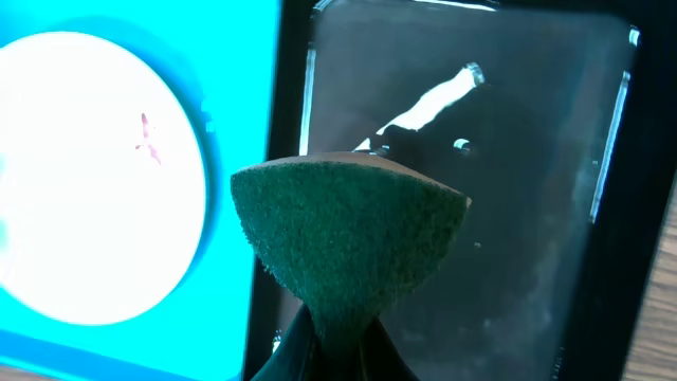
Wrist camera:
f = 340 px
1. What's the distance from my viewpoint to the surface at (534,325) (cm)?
20.3 cm
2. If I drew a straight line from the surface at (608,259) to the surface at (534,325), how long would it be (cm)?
5.7 cm
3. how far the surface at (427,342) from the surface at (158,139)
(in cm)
21.7 cm
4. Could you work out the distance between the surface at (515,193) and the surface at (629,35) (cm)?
9.7 cm
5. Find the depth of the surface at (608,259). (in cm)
17.8 cm
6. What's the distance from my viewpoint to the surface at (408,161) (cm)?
20.4 cm
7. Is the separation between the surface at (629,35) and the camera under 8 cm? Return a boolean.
False
